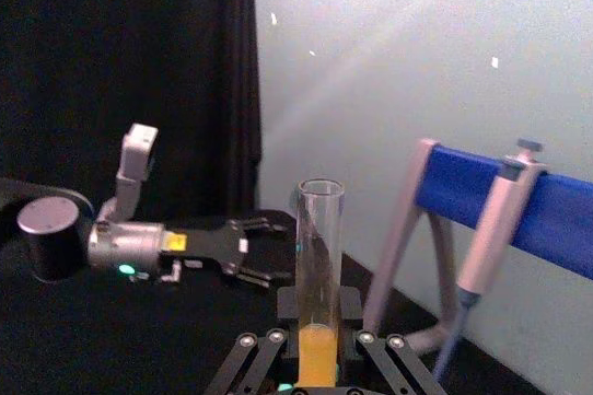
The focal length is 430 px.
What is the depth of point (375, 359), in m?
0.126
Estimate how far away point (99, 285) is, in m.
0.658
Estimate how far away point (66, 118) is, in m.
0.968
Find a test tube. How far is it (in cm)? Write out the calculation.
Position in the image: (318, 209)
Edges: (296, 282), (339, 283)
Apparent size = √((339 − 296)² + (283 − 282)²) = 43 px
True size ≈ 1.4 cm
Distance from the camera = focal length × true size ÷ apparent size = 430 × 1.4 ÷ 43 = 14.0 cm
